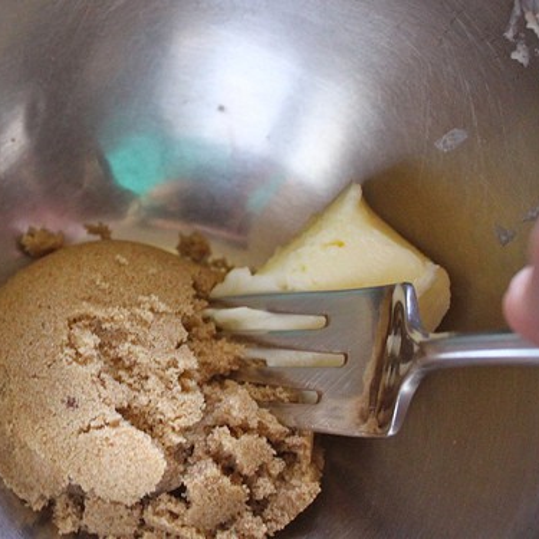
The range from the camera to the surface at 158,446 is 0.223 m.
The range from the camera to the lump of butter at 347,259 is 0.237 m.
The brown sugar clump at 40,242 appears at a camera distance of 0.253 m.
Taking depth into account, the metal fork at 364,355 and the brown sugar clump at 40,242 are 0.072 m apart.
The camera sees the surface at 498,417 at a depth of 0.230 m.
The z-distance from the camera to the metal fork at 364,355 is 0.224 m.
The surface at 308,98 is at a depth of 0.256 m.
